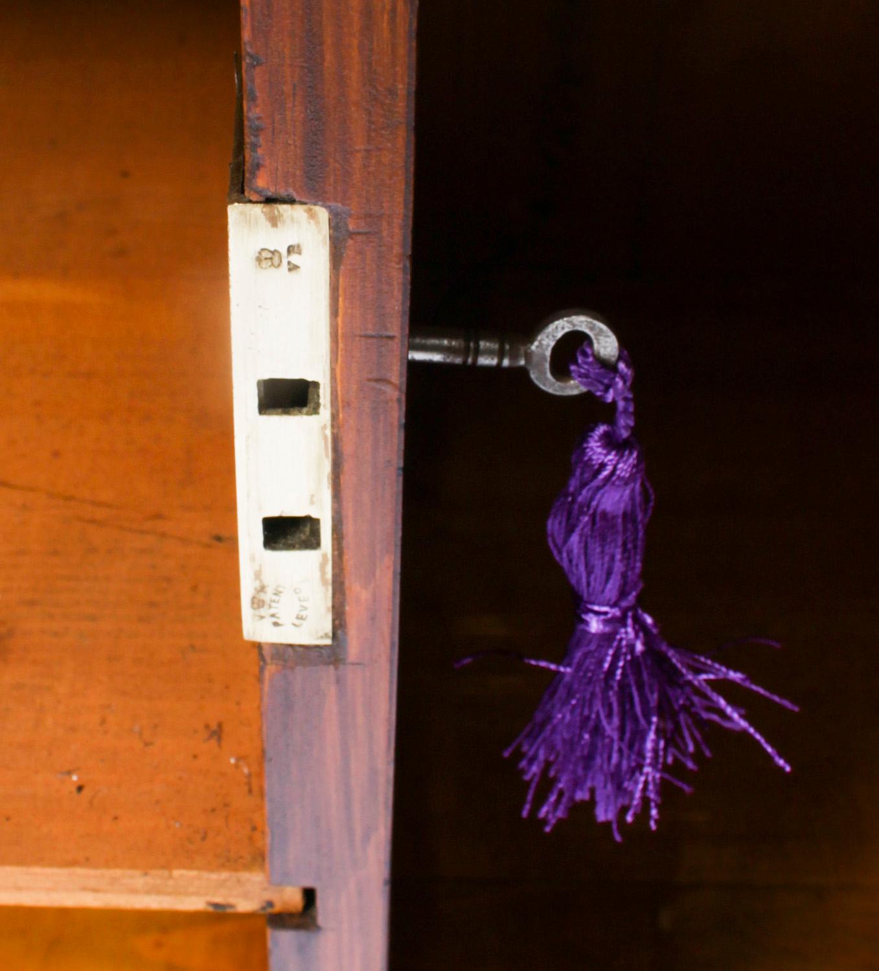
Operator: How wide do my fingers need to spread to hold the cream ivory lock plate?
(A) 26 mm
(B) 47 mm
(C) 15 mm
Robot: (C)
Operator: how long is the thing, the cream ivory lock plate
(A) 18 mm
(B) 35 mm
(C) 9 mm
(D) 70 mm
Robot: (D)
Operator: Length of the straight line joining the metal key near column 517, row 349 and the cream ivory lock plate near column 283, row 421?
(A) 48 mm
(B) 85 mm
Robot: (A)
